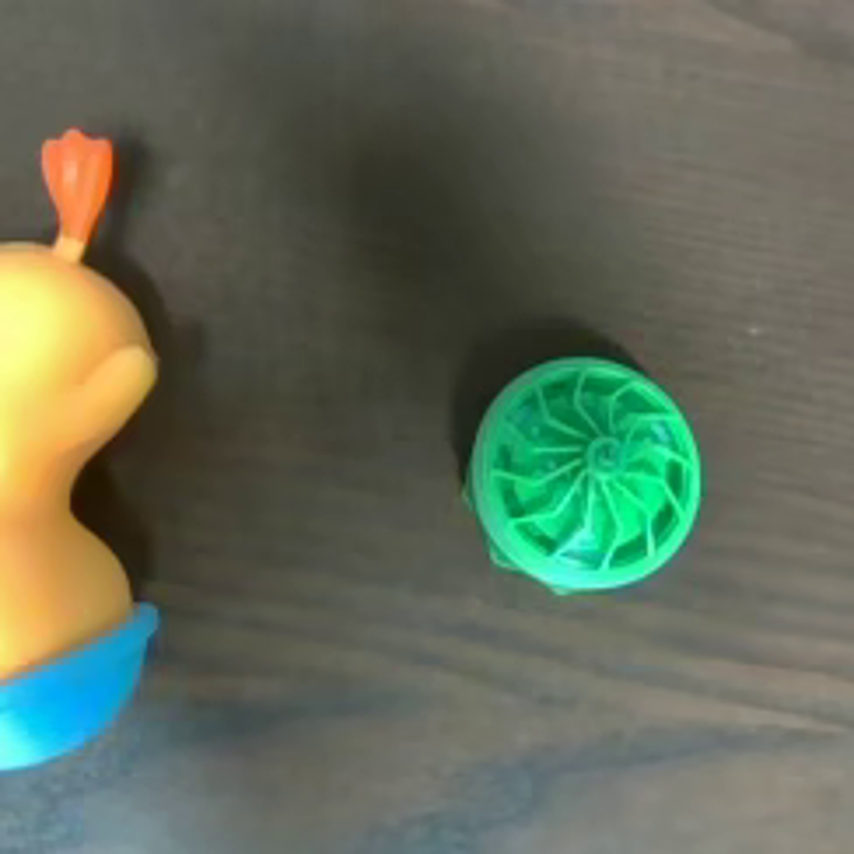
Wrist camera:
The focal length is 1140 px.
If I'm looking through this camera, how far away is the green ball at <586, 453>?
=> Approx. 9.7 inches
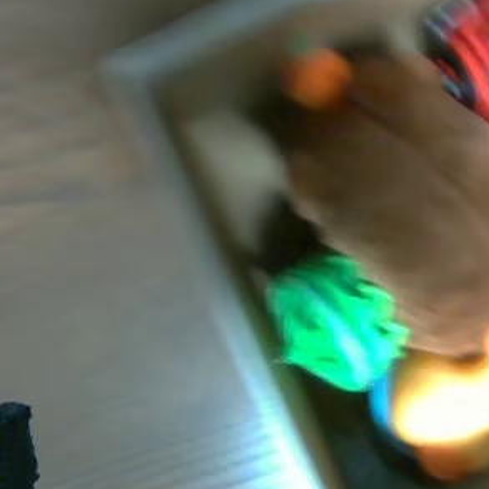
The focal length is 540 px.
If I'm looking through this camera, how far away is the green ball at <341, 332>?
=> Approx. 7.4 inches
